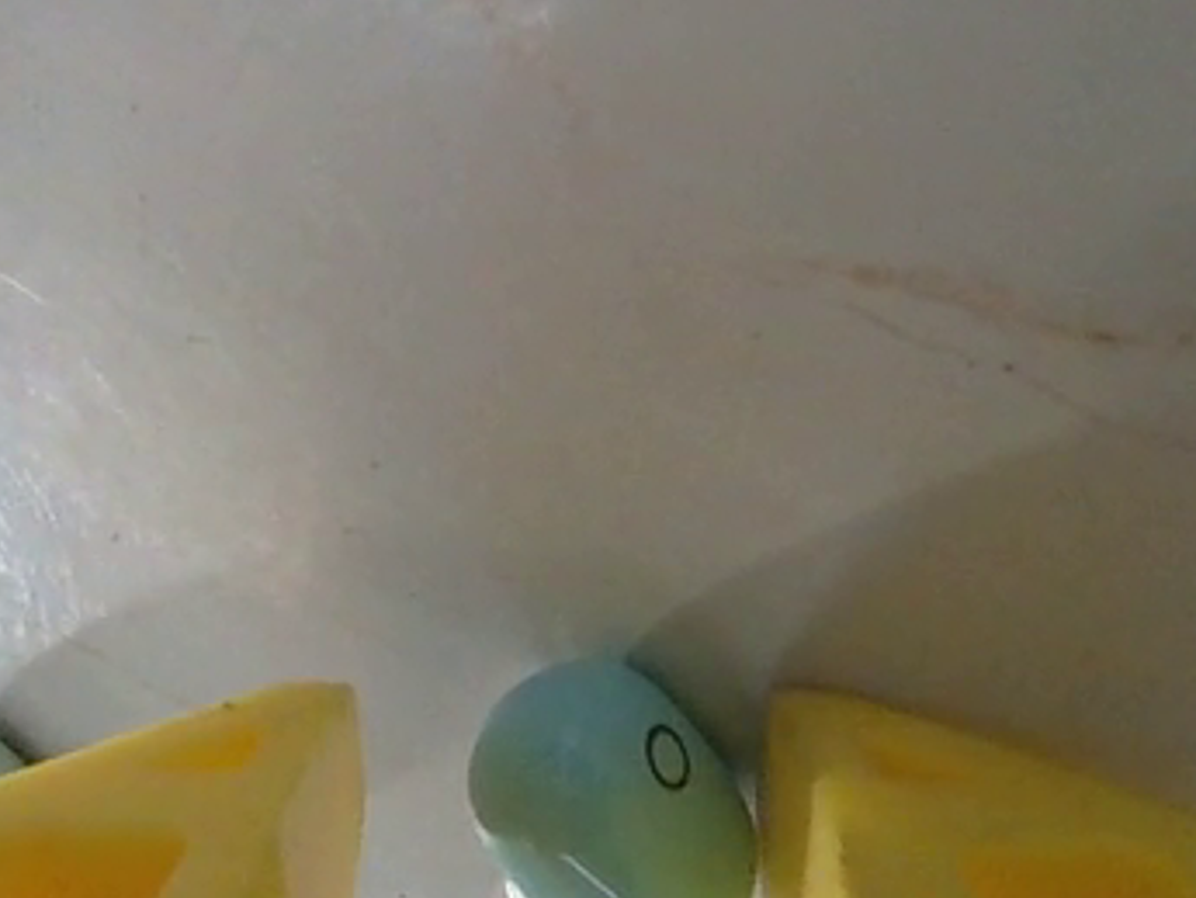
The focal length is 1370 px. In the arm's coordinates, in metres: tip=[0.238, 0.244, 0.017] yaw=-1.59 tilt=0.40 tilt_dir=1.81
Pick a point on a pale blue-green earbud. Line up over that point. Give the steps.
Pale blue-green earbud: at (604, 806)
Spot straight below the gripper: (560, 747)
Error right in the image ≈ 0.005 m
Error up in the image ≈ 0.003 m
Image right, in the arm's axes = (cos(yaw), sin(yaw)) = (cos(-1.59), sin(-1.59)) = (-0.019, -1.000)
Image up, in the arm's axes = (-sin(yaw), cos(yaw)) = (1.000, -0.019)
Move = error right × image right + error up × image up = 0.005 × (-0.019, -1.000) + 0.003 × (1.000, -0.019) = (0.003, -0.005) m
New position = tip + move = (0.238, 0.244) + (0.003, -0.005) = (0.241, 0.239) m
Distance to move = √(0.003² + (-0.005)²) = 0.006 m
Lined up before moving (within 0.02 m)? 0.006 < 0.02, so yes
